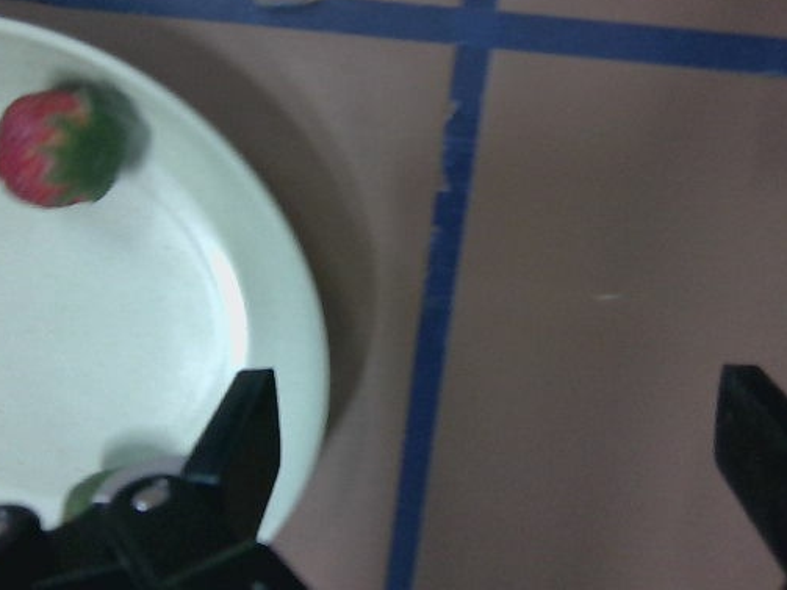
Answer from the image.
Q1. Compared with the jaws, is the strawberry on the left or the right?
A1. left

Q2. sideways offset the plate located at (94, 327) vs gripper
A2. left by 4.8 inches

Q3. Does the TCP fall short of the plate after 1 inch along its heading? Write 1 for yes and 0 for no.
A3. 1

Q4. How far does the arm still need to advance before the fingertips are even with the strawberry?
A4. 1.4 inches

